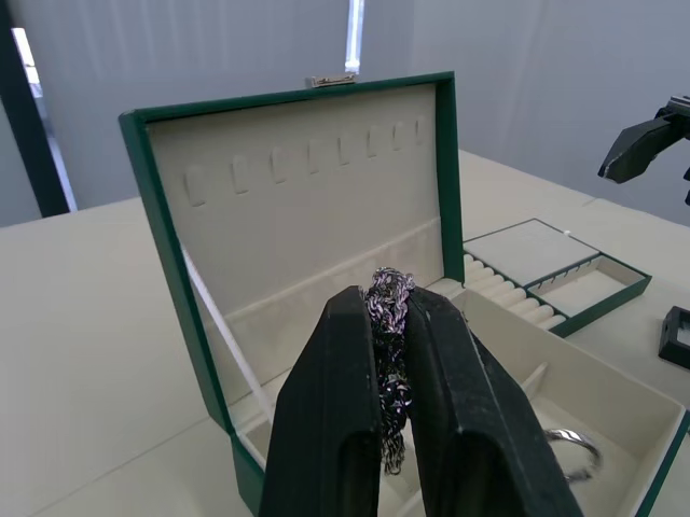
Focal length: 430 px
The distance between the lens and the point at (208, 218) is 8.4 inches.
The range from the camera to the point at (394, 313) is 3.4 inches.
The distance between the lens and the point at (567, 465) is 10.8 inches.
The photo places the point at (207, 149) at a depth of 8.2 inches.
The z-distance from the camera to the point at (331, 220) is 10.6 inches.
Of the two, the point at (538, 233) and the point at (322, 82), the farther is the point at (538, 233).
